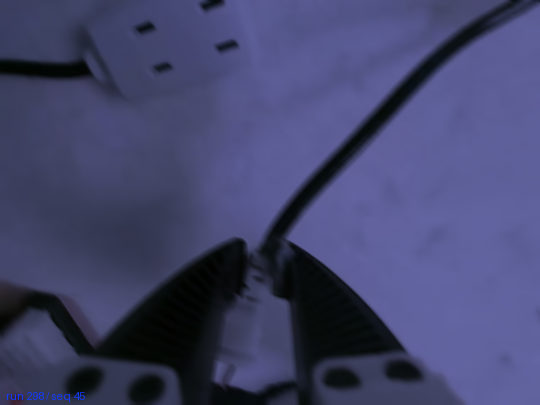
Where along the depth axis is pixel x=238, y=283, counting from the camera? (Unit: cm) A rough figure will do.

12

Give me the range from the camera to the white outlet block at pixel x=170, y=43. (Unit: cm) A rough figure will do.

13

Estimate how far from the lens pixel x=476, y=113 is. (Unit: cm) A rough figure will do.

15

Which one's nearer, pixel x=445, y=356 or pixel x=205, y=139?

pixel x=205, y=139

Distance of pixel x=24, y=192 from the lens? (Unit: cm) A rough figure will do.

17

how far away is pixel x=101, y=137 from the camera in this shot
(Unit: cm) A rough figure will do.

16

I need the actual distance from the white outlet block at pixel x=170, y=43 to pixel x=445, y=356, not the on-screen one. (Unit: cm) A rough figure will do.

23

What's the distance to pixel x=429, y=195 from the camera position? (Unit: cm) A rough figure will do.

18

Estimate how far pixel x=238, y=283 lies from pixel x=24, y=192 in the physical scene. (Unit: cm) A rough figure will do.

12

